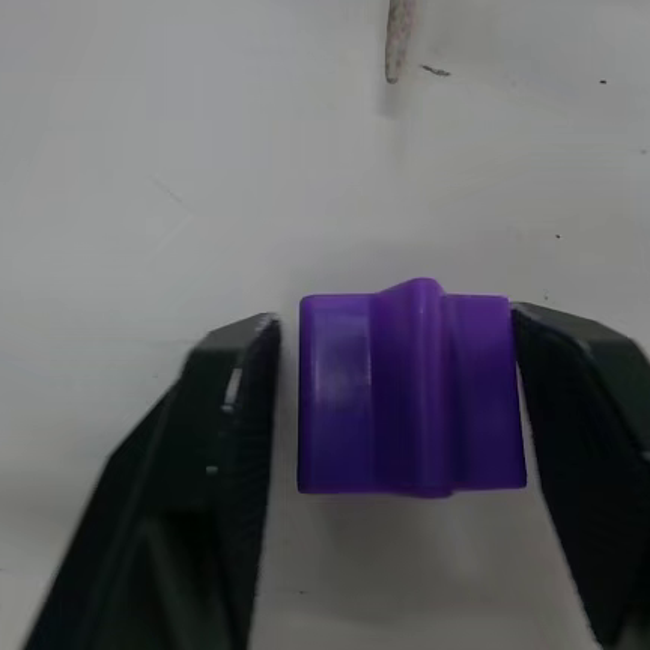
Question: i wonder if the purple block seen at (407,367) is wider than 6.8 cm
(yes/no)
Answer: no

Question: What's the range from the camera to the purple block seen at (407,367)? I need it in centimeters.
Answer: 8.0 cm

